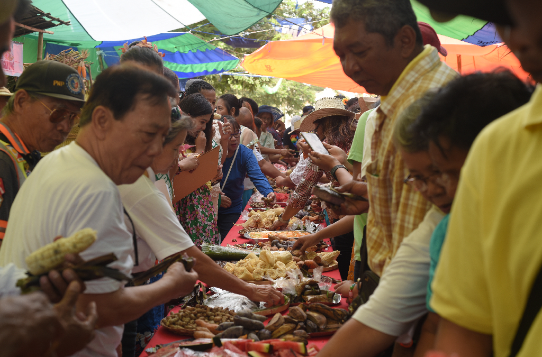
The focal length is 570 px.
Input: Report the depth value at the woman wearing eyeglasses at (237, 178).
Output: The depth is 3.74m.
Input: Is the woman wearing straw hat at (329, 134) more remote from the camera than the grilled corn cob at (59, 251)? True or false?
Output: true
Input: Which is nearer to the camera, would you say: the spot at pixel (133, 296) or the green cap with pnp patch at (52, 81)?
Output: The spot at pixel (133, 296) sits closer.
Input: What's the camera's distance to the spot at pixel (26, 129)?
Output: 2.09m, roughly.
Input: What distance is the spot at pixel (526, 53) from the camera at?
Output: 1.13m, roughly.
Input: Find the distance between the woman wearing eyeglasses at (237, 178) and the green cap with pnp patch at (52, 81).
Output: Around 1.80m, point to point.
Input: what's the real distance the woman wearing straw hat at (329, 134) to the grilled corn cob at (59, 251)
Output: ~1.98m
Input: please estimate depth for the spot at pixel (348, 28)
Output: 1.76m, roughly.
